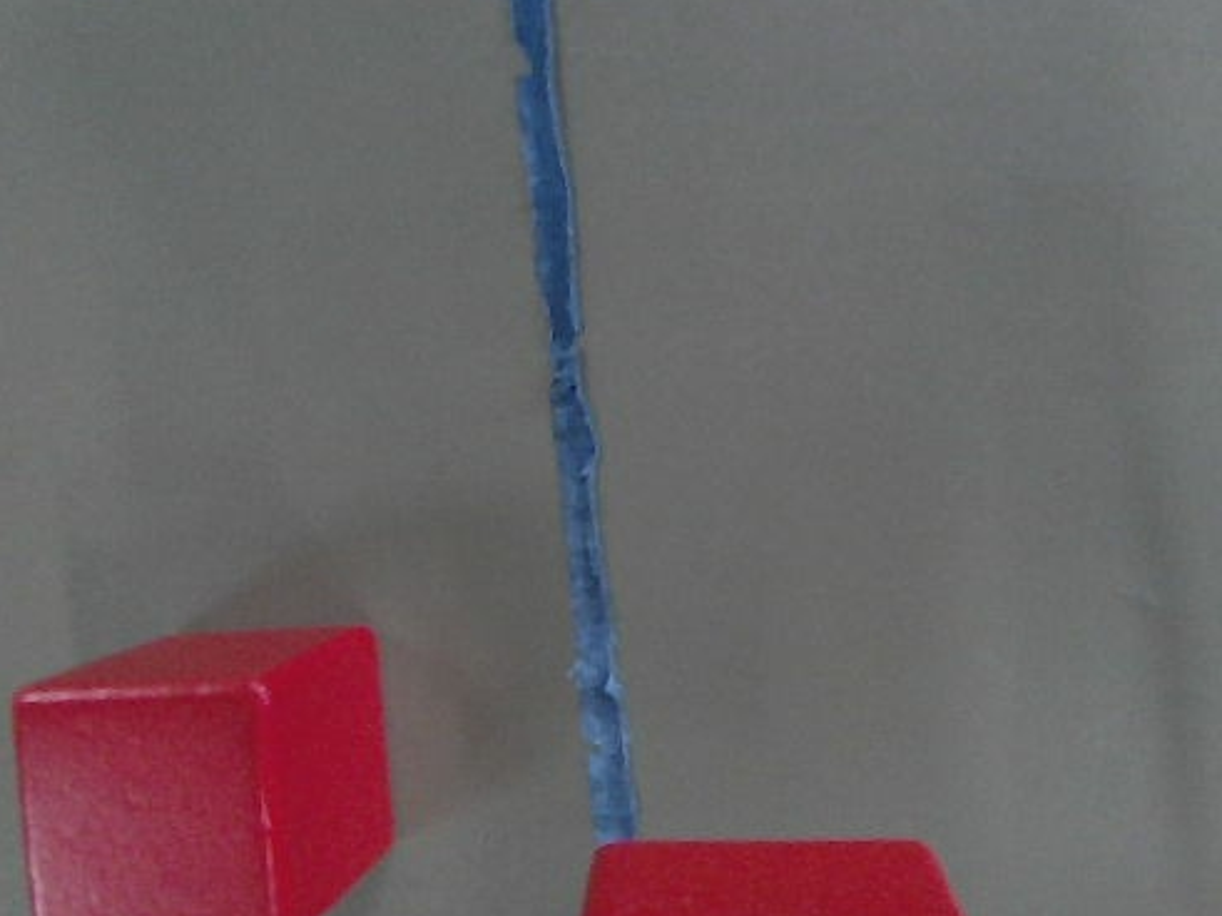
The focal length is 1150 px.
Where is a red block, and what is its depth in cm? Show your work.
Location: (202, 772)
Opposite edges: (24, 809), (386, 778)
Size in the image = √((386 - 24)² + (809 - 778)²) = 363 px
Physical size ≈ 6.7 cm
Distance from the camera = focal length × physical size / size in the image = 1150 × 6.7 / 363 = 21.2 cm
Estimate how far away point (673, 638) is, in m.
0.24
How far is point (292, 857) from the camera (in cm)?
20.3
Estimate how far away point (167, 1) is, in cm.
25.0
